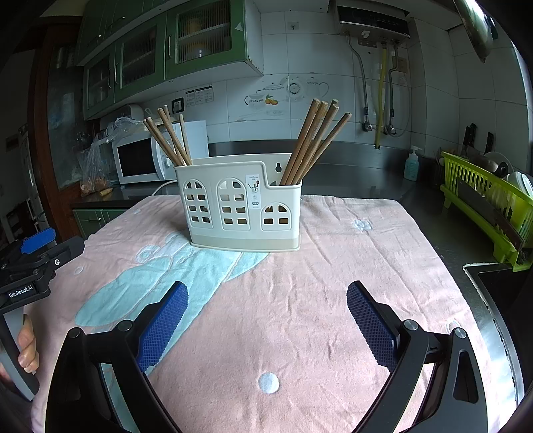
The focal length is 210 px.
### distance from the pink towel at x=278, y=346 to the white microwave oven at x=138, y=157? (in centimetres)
approximately 97.4 cm

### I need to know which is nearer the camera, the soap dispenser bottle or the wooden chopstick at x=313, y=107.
the wooden chopstick

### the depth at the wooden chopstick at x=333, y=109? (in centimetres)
approximately 17.9 cm

